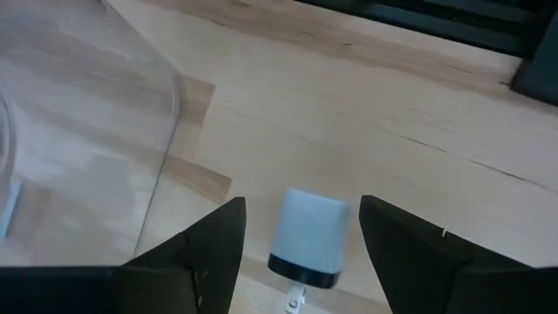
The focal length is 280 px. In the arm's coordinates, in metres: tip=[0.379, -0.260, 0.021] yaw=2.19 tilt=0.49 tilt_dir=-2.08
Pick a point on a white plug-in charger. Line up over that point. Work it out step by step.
White plug-in charger: pixel (309, 237)
Where the gripper would land: (308, 207)
Error right in the image ≈ 0.001 m
Error up in the image ≈ -0.012 m
Image right, in the arm's axes = (cos(yaw), sin(yaw)) = (cos(2.19), sin(2.19)) = (-0.580, 0.814)
Image up, in the arm's axes = (-sin(yaw), cos(yaw)) = (-0.814, -0.580)
Move = error right * image right + error up * image up = 0.001 * (-0.580, 0.814) + (-0.012) * (-0.814, -0.580) = (0.009, 0.008) m
Goal = tip + move = (0.379, -0.260) + (0.009, 0.008) = (0.388, -0.252) m
Length of the move = sqrt(0.009^2 + 0.008^2) = 0.012 m
Already lined up (within 0.02 m)? 0.012 < 0.02, so yes
